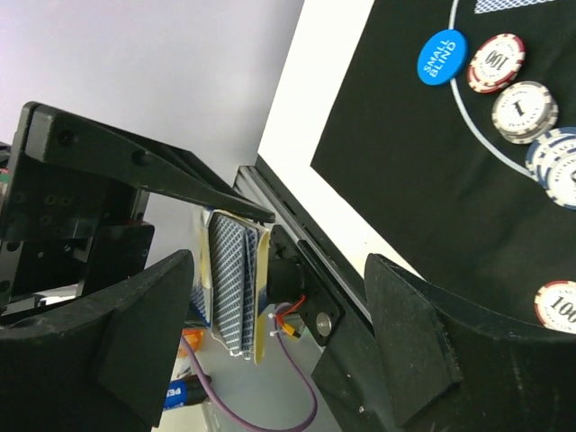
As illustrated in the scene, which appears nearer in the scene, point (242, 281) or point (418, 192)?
point (242, 281)

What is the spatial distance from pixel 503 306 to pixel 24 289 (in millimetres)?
325

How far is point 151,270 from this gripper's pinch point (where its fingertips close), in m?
0.053

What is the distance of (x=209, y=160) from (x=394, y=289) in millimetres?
615

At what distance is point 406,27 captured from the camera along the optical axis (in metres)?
0.374

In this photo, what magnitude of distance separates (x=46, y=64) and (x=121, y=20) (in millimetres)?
122

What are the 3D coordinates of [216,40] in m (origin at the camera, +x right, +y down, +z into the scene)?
(-0.112, -0.282, 0.568)

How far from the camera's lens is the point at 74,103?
53.2 cm

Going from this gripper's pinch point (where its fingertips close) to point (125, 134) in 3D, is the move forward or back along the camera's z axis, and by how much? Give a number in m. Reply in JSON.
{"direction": "forward", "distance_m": 0.031}

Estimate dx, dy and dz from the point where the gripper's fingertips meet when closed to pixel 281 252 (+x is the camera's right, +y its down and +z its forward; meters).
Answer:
(-0.005, 0.041, 0.412)

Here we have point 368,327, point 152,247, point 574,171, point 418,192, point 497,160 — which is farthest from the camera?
point 152,247

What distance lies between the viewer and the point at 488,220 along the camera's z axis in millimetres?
294

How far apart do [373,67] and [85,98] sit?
427 mm

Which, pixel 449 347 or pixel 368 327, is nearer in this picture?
pixel 449 347

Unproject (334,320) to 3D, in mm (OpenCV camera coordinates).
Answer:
(61, 133, 445)

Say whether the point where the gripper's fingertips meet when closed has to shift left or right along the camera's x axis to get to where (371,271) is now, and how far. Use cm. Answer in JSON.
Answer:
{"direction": "right", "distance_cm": 3.6}

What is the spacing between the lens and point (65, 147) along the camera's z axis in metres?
0.147

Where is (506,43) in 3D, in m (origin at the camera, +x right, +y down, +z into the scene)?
(0.174, -0.135, 0.277)

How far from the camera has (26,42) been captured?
1.538 feet

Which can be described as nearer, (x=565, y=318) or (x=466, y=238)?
(x=565, y=318)

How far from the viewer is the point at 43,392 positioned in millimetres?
59

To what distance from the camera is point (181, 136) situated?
63.4 cm

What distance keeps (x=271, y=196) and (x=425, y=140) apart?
1.028 ft

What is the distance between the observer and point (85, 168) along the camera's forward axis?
15.6 centimetres

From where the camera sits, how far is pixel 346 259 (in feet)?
1.455

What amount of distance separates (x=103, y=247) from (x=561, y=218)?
0.997 feet

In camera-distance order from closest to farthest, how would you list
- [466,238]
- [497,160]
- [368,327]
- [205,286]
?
[205,286] → [497,160] → [466,238] → [368,327]
